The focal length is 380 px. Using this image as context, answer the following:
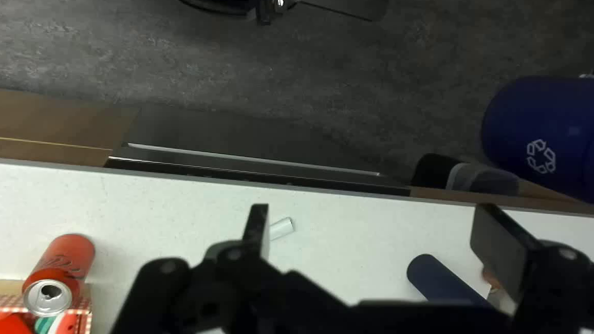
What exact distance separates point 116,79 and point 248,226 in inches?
54.78

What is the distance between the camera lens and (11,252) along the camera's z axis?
63.2 cm

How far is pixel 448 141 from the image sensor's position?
1751 millimetres

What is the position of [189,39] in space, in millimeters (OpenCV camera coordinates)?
(-388, -459, 1362)

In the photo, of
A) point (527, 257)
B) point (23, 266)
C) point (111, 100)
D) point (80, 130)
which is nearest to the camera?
point (527, 257)

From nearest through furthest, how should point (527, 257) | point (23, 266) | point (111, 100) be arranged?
1. point (527, 257)
2. point (23, 266)
3. point (111, 100)

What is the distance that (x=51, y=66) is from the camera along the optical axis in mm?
1278

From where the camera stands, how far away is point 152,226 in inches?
26.72

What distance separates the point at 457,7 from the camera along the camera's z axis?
1.588 meters

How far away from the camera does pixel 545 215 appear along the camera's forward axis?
0.826m

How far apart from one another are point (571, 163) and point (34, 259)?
1.416 metres

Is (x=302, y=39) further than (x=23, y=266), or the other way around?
(x=302, y=39)

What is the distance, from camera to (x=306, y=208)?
72.4 cm

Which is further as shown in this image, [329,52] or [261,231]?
[329,52]

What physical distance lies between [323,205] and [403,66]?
3.521 feet

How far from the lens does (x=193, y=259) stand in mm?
710

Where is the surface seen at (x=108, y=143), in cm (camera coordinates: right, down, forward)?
(-45.9, -5.8, 91.5)

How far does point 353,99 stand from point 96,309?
47.45 inches

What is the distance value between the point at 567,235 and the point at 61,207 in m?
1.037

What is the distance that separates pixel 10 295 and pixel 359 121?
130.6 cm

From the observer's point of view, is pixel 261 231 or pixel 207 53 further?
pixel 207 53

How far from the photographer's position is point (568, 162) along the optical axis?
46.62 inches

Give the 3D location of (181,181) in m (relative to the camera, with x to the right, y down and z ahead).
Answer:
(-0.206, 0.026, 0.672)
